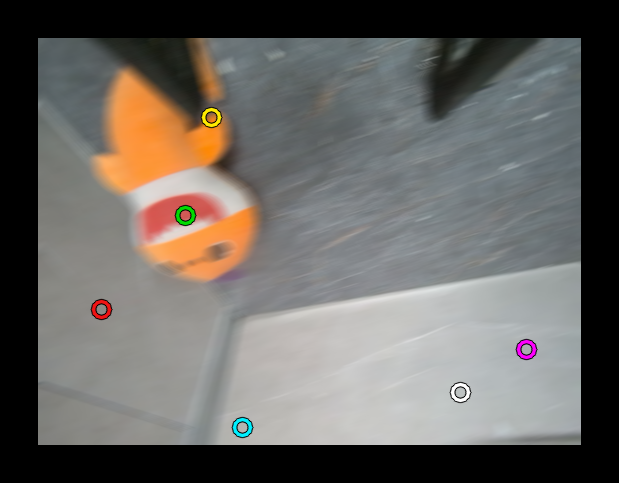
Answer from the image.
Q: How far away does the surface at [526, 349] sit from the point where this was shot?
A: Its depth is about 0.344 m.
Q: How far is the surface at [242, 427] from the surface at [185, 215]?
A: 0.362 m
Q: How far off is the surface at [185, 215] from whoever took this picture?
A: Maybe 0.216 m.
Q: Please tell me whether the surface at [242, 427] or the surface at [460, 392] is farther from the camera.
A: The surface at [242, 427] is more distant.
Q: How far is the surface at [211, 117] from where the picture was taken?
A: 0.226 m, roughly.
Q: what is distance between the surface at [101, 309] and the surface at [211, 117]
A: Estimated: 0.272 m.
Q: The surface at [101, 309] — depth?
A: Looks like 0.301 m.
